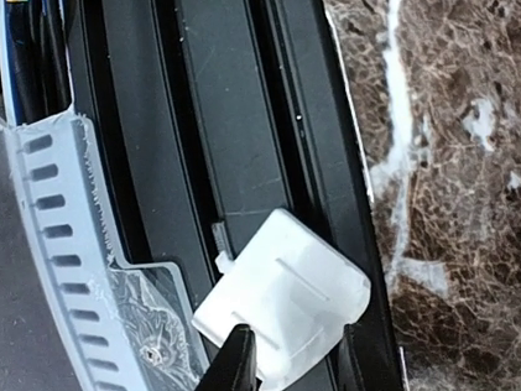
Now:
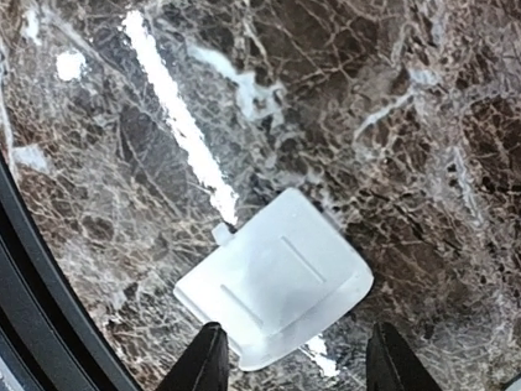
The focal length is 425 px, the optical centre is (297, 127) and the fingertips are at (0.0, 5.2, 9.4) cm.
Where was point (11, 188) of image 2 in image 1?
[381, 300]
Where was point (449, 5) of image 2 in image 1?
out of view
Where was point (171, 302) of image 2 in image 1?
out of view
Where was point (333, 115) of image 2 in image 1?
out of view
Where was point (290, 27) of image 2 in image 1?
out of view
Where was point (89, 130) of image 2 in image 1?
out of view
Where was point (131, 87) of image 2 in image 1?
out of view
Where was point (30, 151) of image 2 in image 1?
[429, 268]
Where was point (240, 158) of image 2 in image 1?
out of view
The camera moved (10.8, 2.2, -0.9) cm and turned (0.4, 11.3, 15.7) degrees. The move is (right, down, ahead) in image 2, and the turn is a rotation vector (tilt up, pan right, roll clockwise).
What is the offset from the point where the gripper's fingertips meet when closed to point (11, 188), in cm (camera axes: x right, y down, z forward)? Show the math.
In image 1: (381, 300)
Lens distortion: too large to triangulate
Depth by eye ≈ 11.9 cm
Right of the camera ≈ -9.6 cm
Down from the camera ≈ 2.0 cm
From the fingertips = (right, down, depth) − fingertips = (-9.6, 2.0, 11.9) − (0.0, 5.2, 9.4) = (-9.6, -3.2, 2.5) cm
Between the fingers? no
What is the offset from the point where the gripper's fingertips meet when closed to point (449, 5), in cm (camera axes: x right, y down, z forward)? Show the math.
In image 1: out of view, so can't triangulate
Depth by eye ≈ 10.5 cm
Right of the camera ≈ 4.0 cm
Down from the camera ≈ -3.2 cm
From the fingertips = (right, down, depth) − fingertips = (4.0, -3.2, 10.5) − (0.0, 5.2, 9.4) = (4.0, -8.4, 1.1) cm
Between the fingers? no
